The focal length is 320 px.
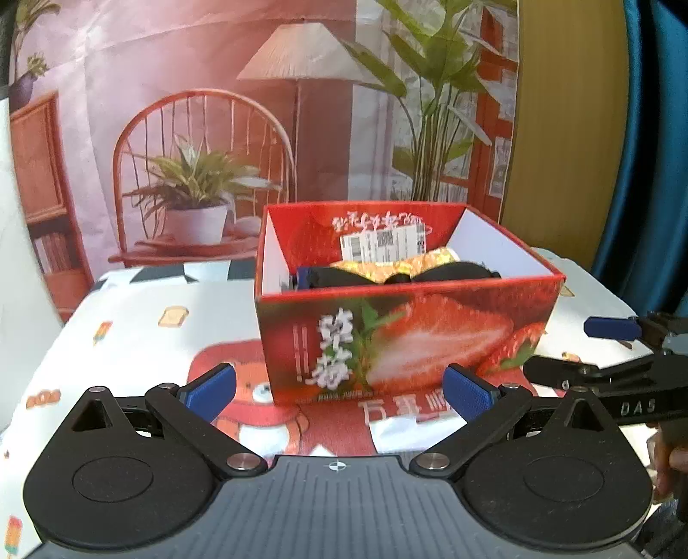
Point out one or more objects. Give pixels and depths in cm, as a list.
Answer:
- strawberry box (404, 330): 26.5 cm
- tabletop (129, 327): 38.1 cm

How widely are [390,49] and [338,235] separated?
41.5 centimetres

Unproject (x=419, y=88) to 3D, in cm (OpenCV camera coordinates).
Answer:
(16.6, -40.6, 54.4)

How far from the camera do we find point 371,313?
250 millimetres

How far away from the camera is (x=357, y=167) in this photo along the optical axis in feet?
2.048

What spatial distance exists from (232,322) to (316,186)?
0.356 m

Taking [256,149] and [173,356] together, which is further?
[256,149]

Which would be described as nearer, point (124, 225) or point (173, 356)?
point (173, 356)

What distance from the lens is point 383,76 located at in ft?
1.732

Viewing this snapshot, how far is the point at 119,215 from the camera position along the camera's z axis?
586 mm

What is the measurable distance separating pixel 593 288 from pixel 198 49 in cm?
89.3

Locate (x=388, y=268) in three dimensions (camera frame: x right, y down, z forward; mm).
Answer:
(65, -26, 400)

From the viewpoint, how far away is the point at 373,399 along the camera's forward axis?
1.004ft

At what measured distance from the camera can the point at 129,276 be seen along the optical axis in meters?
0.507

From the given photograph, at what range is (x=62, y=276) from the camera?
60.5 centimetres

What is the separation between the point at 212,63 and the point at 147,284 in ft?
1.420

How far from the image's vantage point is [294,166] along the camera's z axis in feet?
1.988

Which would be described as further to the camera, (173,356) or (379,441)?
(173,356)
